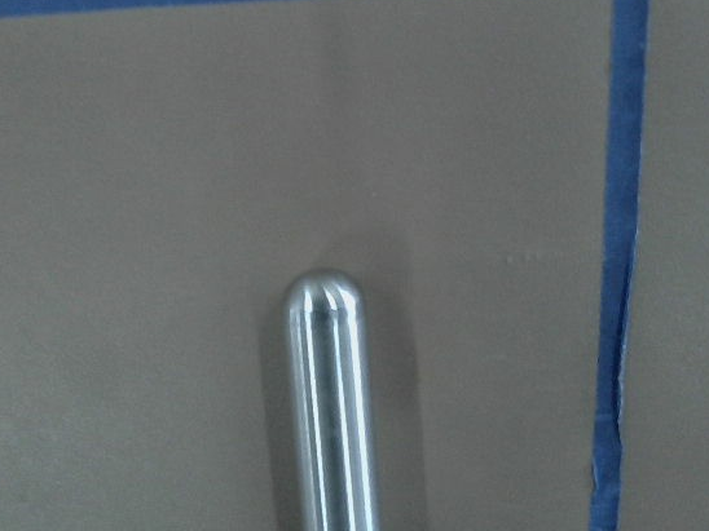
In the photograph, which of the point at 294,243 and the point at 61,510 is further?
the point at 61,510

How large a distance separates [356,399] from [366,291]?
0.098 ft

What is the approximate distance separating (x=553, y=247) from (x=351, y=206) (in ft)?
0.183

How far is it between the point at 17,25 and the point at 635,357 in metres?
0.187

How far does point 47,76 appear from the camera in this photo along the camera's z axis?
0.154 m

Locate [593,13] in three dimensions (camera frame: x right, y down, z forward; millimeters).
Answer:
(59, -62, 148)

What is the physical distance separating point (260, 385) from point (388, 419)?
0.125 feet

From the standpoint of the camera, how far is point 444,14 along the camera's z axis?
0.148 metres

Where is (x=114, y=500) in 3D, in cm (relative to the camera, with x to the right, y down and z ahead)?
(-7.4, 7.2, 18.5)

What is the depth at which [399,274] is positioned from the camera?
165 mm

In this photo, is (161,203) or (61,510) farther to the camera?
(61,510)

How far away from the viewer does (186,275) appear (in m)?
0.166

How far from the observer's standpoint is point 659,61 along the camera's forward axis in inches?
5.91

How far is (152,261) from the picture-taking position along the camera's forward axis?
0.166m

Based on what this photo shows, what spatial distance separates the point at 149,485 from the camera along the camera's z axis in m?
0.183

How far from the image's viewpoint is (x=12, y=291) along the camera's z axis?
16.9 cm

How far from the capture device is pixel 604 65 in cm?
15.1

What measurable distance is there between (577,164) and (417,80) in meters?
0.048

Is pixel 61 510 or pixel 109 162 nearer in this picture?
pixel 109 162

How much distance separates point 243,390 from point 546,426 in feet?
0.290

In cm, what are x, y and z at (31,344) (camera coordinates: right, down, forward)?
(-9.3, 2.3, 17.3)
